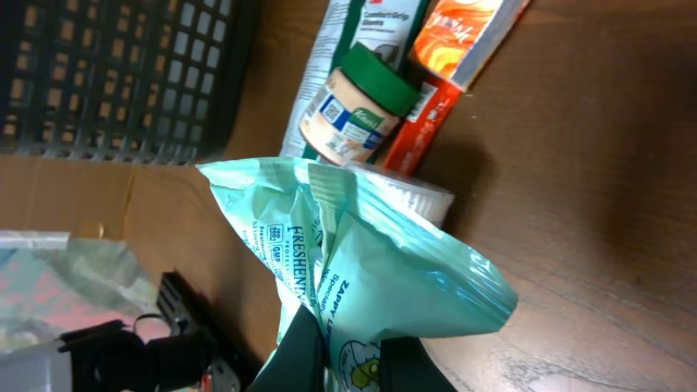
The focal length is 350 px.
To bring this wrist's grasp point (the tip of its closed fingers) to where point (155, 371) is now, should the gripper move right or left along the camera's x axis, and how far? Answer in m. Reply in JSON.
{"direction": "left", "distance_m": 0.209}

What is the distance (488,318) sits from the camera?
7.7 cm

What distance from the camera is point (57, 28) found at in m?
0.349

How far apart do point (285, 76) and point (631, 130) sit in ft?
1.178

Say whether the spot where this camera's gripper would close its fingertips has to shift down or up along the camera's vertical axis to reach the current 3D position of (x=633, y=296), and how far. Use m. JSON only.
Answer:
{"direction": "down", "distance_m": 0.020}

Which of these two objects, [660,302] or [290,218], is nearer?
[290,218]

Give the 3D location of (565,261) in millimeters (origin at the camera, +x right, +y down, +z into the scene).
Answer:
(132, 40, 209)

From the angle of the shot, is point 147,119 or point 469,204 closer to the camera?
point 469,204

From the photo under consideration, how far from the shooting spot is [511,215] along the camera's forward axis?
234 mm

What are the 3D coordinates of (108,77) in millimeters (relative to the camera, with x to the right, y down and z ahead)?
(-266, -131, 393)

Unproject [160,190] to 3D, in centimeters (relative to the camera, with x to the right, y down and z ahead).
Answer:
(-37.0, -0.9, 70.5)

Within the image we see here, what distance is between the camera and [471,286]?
3.10 inches

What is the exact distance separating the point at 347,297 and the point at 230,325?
0.442 meters

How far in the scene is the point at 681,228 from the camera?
0.579ft

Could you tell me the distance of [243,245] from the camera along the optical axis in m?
0.464

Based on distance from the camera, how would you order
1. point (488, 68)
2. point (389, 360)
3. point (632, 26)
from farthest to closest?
point (488, 68)
point (632, 26)
point (389, 360)

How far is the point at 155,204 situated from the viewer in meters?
0.722

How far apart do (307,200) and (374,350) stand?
40 millimetres

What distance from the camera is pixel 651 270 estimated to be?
0.182 meters

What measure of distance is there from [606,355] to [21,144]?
52.5cm

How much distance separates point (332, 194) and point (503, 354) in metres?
0.202

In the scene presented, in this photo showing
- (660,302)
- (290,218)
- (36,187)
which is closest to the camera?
(290,218)

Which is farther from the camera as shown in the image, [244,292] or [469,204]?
[244,292]

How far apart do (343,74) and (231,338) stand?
368 millimetres

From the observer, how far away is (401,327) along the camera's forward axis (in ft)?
0.245

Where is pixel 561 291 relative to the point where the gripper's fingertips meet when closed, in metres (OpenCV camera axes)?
(0.129, 0.023, 0.114)

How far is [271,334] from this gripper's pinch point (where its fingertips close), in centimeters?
34.0
